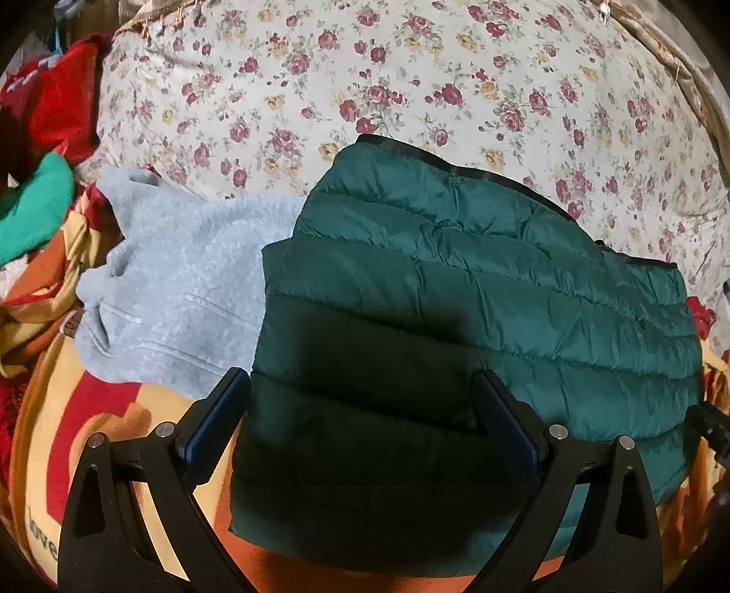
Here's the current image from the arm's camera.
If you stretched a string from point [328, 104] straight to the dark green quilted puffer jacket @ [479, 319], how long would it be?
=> ~0.274 m
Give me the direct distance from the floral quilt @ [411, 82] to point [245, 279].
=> ~0.260 m
